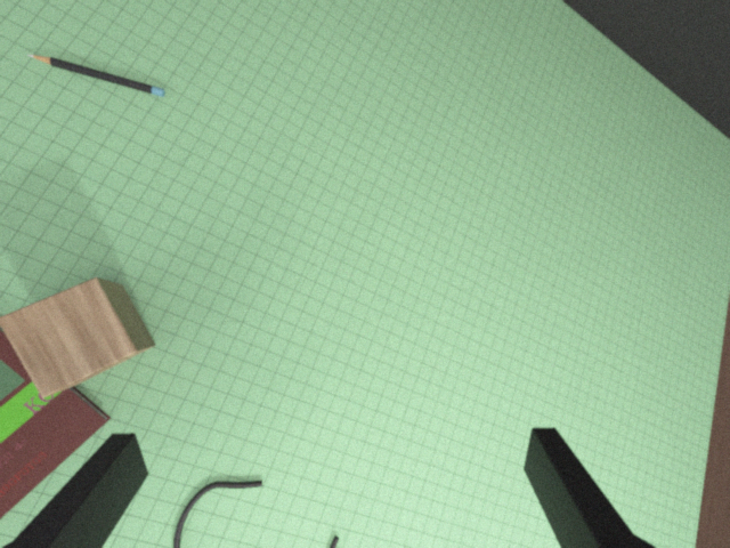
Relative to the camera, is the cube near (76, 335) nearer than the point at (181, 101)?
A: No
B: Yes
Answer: B
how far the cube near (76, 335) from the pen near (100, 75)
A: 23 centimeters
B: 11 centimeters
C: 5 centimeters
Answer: A
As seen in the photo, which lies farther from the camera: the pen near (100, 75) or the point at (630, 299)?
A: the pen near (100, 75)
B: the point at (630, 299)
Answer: B
